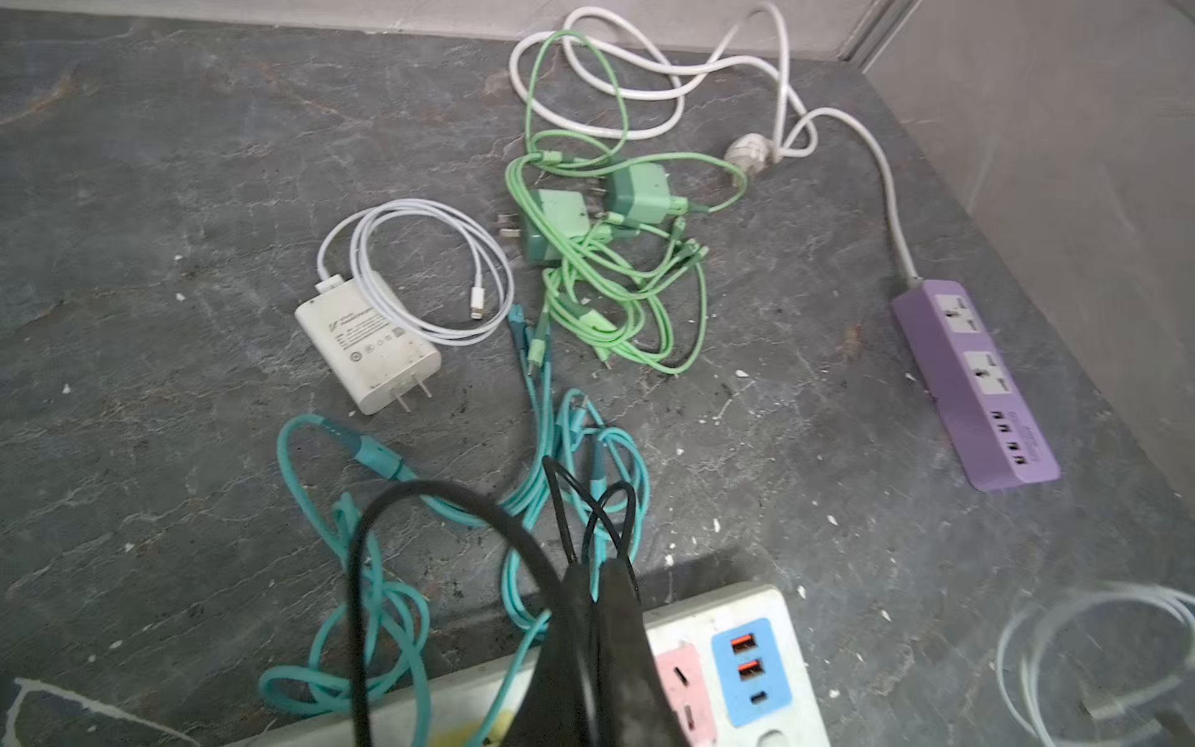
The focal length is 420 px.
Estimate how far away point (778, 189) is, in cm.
40.1
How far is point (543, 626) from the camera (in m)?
0.199
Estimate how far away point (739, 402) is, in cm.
29.1
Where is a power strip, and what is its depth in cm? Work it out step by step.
Pixel: (1006, 455)
Edges: (938, 406), (1007, 370)
Apparent span = sqrt((1007 - 938)**2 + (406 - 370)**2) = 78 px
True span ~ 5.8 cm
Depth = focal length * true span / apparent span = 420 * 5.8 / 78 = 31.2 cm
